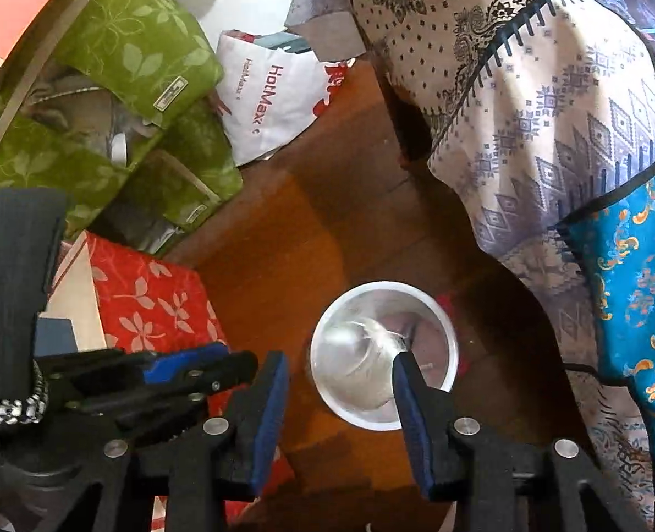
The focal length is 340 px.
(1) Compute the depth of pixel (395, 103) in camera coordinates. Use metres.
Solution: 0.492 metres.
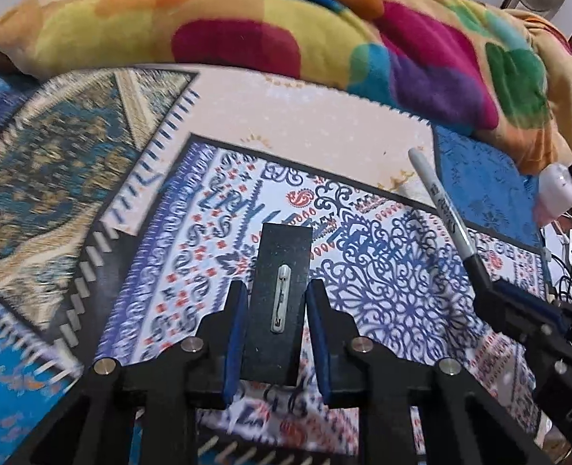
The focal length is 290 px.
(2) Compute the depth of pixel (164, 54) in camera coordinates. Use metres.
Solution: 0.251 metres.
